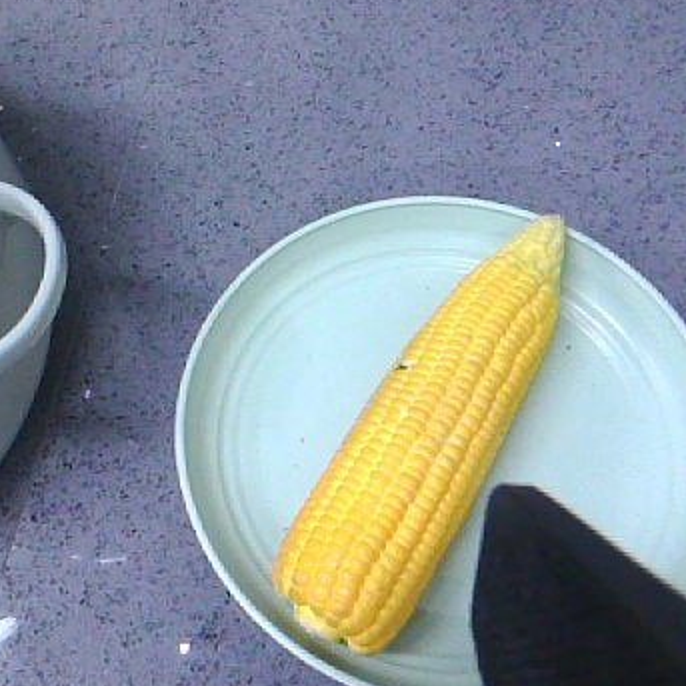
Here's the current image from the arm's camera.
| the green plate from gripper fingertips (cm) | 29.3 |
